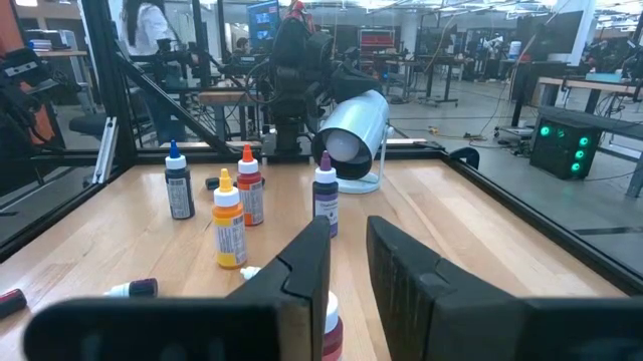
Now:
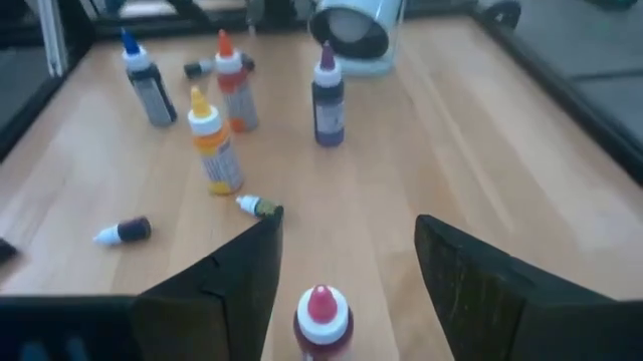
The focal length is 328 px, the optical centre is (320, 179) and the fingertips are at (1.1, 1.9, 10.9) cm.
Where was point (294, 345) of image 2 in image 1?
out of view
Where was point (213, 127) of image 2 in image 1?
[232, 201]
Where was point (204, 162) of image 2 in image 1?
[218, 232]
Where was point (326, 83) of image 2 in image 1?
[323, 181]
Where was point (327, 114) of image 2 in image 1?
[324, 208]
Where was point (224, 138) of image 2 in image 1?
[239, 213]
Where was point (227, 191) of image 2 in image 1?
[233, 264]
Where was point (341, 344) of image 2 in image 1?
[337, 347]
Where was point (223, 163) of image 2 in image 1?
[234, 235]
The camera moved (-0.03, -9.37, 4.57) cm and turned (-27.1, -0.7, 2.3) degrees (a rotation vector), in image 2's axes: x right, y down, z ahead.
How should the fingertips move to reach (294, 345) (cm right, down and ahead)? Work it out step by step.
In image 1: out of view, so can't triangulate
Depth ≈ 24.6 cm
Right of the camera = (x - centre x) · depth / focal length = (294 - 320) · 24.6 / 328 = -2.0 cm
Down from the camera = (y - centre y) · depth / focal length = (345 - 179) · 24.6 / 328 = 12.5 cm
Offset = (right, down, depth) - fingertips = (-2.0, 12.5, 24.6) - (1.1, 1.9, 10.9) = (-3.1, 10.6, 13.7) cm
Between the fingers? no
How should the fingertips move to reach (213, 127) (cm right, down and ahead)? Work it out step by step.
In image 1: (232, 201)
Lens distortion: small
Corrected for the turn = (232, 201) rotated by (27.1, 0.7, -2.3) degrees = (227, 42)
Shift in y = 42 - 127 = -85 px
Pixels from centre = 42 - 179 = -137 px
Depth = (focal length · move down - pixels from centre · move ahead) / shift = (328 · (-9.37) - (-137) · 4.57) / (-85) = (-3073.36 - (-626.09)) / (-85) = -2447.27 / (-85) = 28.8 cm
Right of the camera = (x - centre x) · depth / focal length = (213 - 320) · 28.8 / 328 = -9.4 cm
Down from the camera = (y - centre y) · depth / focal length = (127 - 179) · 28.8 / 328 = -4.6 cm
Offset = (right, down, depth) - fingertips = (-9.4, -4.6, 28.8) - (1.1, 1.9, 10.9) = (-10.5, -6.5, 17.9) cm
Between the fingers? no
